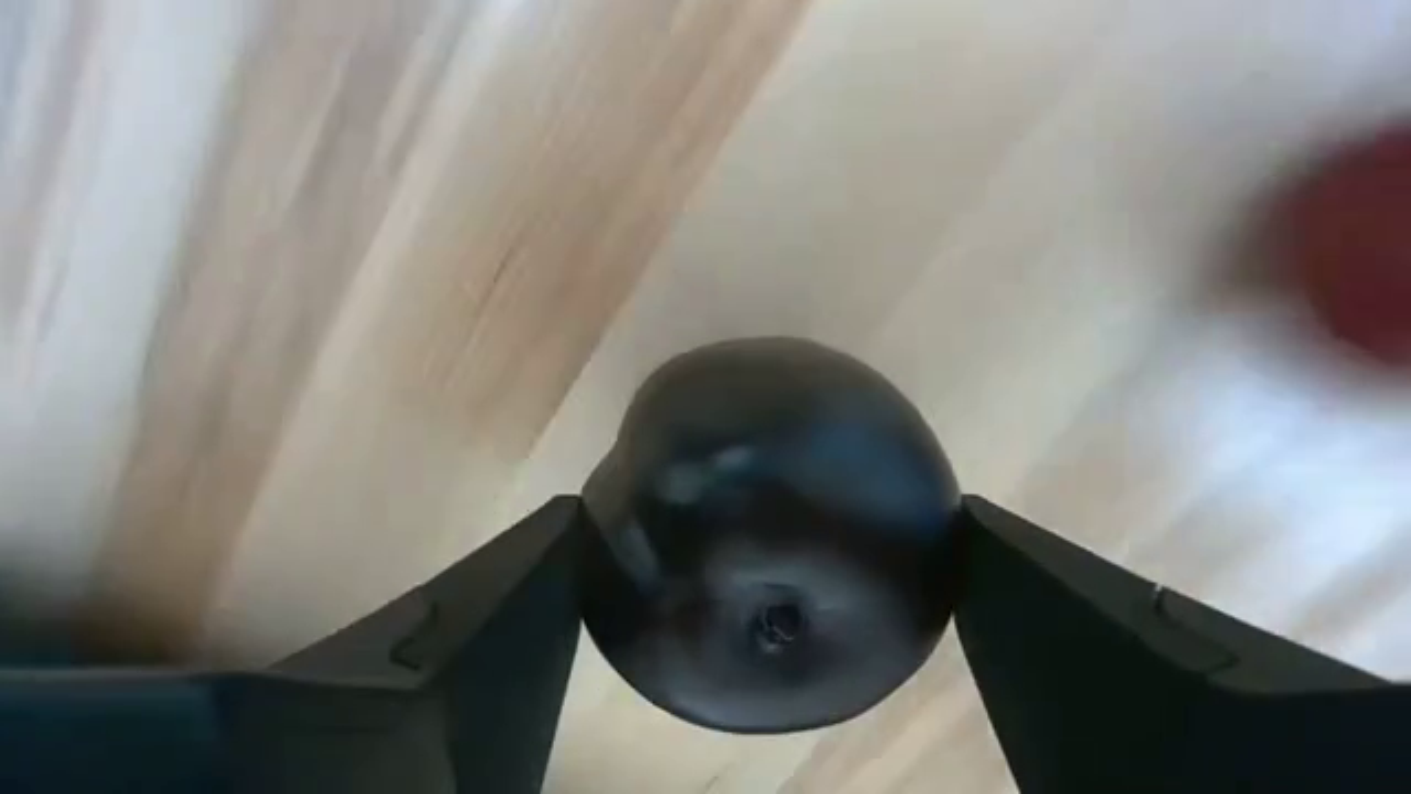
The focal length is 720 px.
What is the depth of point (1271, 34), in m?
0.12
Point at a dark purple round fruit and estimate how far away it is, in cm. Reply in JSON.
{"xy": [772, 495], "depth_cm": 8.7}
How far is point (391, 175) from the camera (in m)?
0.12
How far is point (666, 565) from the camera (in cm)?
8.9
